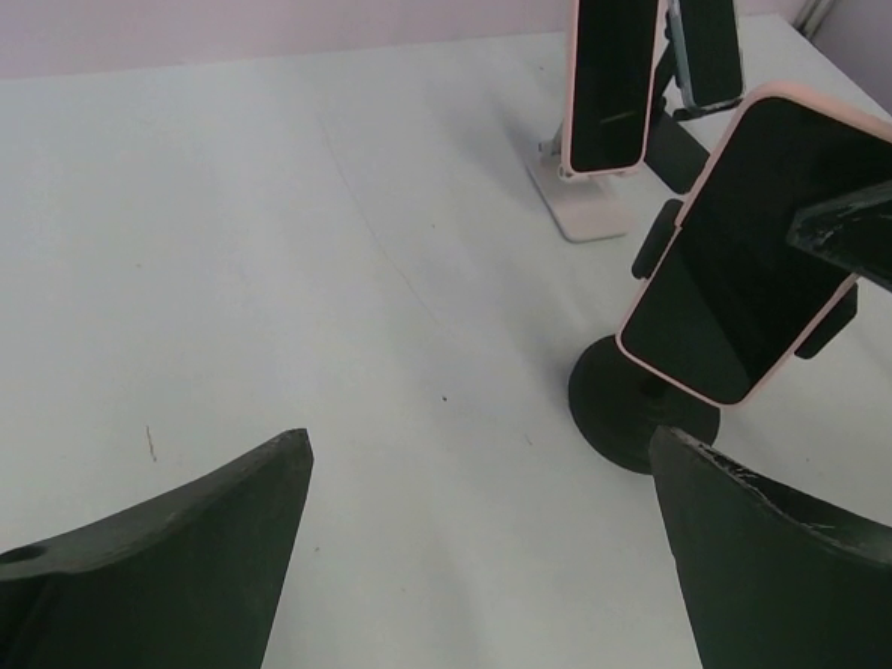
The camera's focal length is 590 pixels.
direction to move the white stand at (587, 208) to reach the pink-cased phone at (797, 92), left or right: right
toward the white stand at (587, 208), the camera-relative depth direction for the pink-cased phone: farther
